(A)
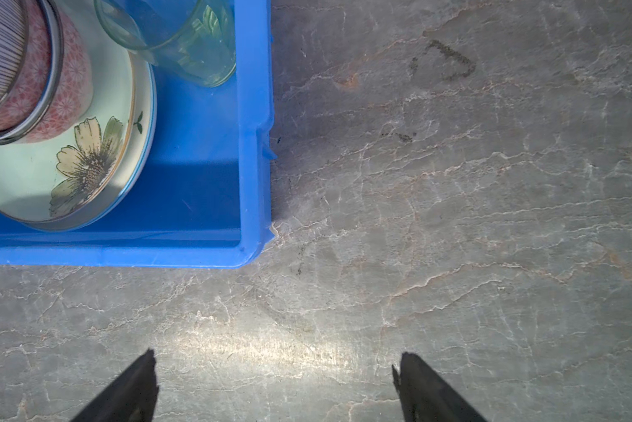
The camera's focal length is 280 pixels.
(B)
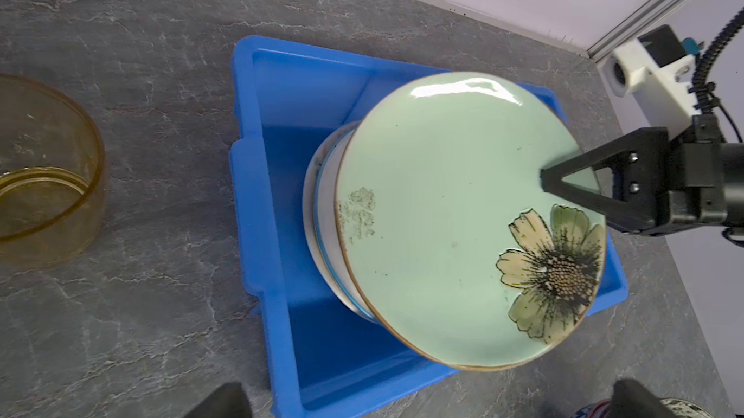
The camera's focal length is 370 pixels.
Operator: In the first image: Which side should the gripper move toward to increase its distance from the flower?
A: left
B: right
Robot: B
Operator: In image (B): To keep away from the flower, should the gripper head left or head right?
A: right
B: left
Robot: B
